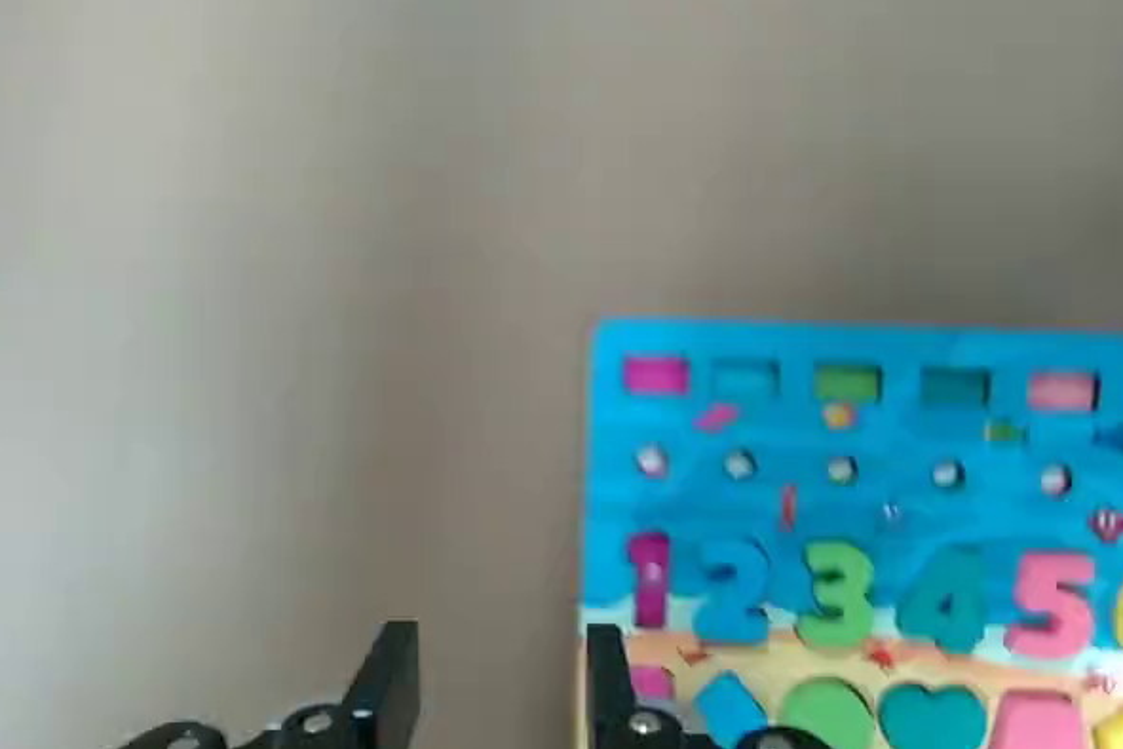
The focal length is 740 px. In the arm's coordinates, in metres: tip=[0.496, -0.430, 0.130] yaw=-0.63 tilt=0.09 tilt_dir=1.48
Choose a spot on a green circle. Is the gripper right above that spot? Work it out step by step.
Green circle: pixel (829, 719)
Where the gripper would land: (544, 533)
Offset right in the image ≈ 0.109 m
Offset up in the image ≈ -0.069 m
Image right, in the arm's axes = (cos(yaw), sin(yaw)) = (cos(-0.63), sin(-0.63)) = (0.808, -0.589)
Image up, in the arm's axes = (-sin(yaw), cos(yaw)) = (0.589, 0.808)
Move = offset right · image right + offset up · image up = 0.109 · (0.808, -0.589) + (-0.069) · (0.589, 0.808) = (0.047, -0.120) m
Target = tip + move = (0.496, -0.430) + (0.047, -0.120) = (0.543, -0.550) m
Length of the move = √(0.047² + (-0.120)²) = 0.129 m
Lined up (within 0.02 m)? 0.129 ≥ 0.02, so no
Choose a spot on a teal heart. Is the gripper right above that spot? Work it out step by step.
Teal heart: pixel (933, 730)
Where the gripper would land: (544, 533)
Offset right in the image ≈ 0.147 m
Offset up in the image ≈ -0.073 m
Image right, in the arm's axes = (cos(yaw), sin(yaw)) = (cos(-0.63), sin(-0.63)) = (0.808, -0.589)
Image up, in the arm's axes = (-sin(yaw), cos(yaw)) = (0.589, 0.808)
Move = offset right · image right + offset up · image up = 0.147 · (0.808, -0.589) + (-0.073) · (0.589, 0.808) = (0.076, -0.146) m
Target = tip + move = (0.496, -0.430) + (0.076, -0.146) = (0.572, -0.576) m
Length of the move = √(0.076² + (-0.146)²) = 0.165 m
Lined up (within 0.02 m)? 0.165 ≥ 0.02, so no
